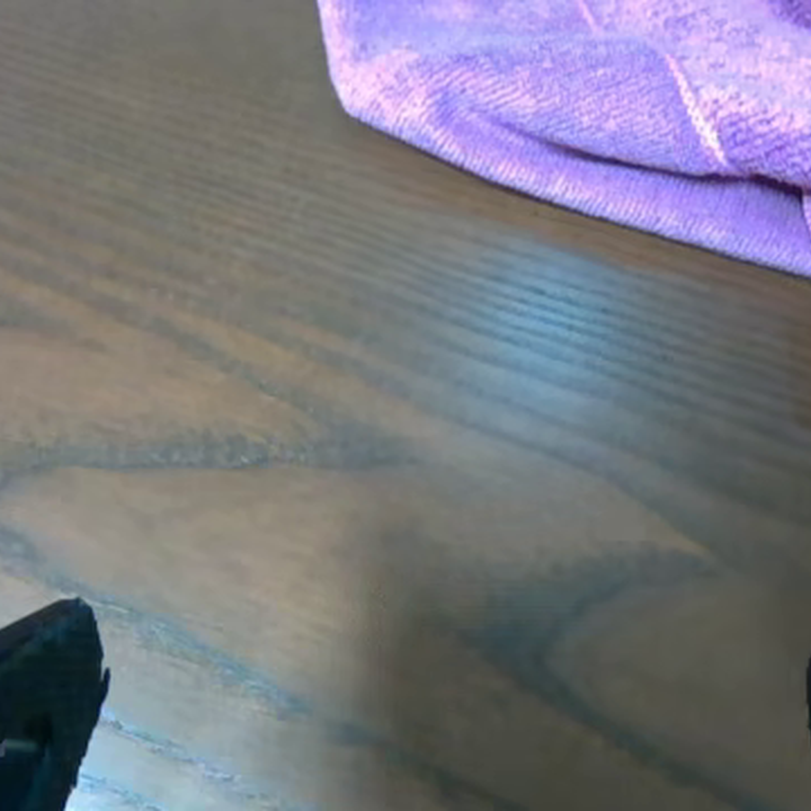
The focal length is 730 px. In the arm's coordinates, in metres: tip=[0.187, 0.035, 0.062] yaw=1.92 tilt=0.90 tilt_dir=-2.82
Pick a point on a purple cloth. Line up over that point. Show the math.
Purple cloth: pixel (728, 113)
Spot straight below the gripper: (440, 712)
Gap right in the image ~ 0.074 m
Gap up in the image ~ 0.144 m
Image right, in the arm's axes = (cos(yaw), sin(yaw)) = (cos(1.92), sin(1.92)) = (-0.342, 0.940)
Image up, in the arm's axes = (-sin(yaw), cos(yaw)) = (-0.940, -0.342)
Move = gap right * image right + gap up * image up = 0.074 * (-0.342, 0.940) + 0.144 * (-0.940, -0.342) = (-0.161, 0.020) m
New position = tip + move = (0.187, 0.035) + (-0.161, 0.020) = (0.026, 0.055) m
Length of the move = sqrt((-0.161)**2 + 0.020**2) = 0.162 m
Lined up before the move (within 0.02 m)? 0.162 >= 0.02, so no
